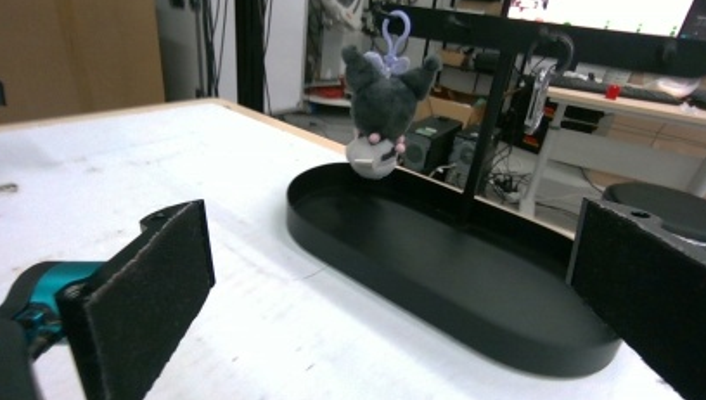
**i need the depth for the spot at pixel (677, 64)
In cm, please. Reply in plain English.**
The camera is separated from the spot at pixel (677, 64) by 22.9 centimeters.

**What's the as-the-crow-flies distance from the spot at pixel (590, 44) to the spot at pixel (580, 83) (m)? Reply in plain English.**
The distance separating the spot at pixel (590, 44) and the spot at pixel (580, 83) is roughly 1.271 meters.

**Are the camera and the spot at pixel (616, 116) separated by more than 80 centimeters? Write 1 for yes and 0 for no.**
1

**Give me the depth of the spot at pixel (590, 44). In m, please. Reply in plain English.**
From the viewpoint of this photo, the spot at pixel (590, 44) is 0.253 meters away.

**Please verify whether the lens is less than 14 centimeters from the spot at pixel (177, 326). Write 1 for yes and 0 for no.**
1

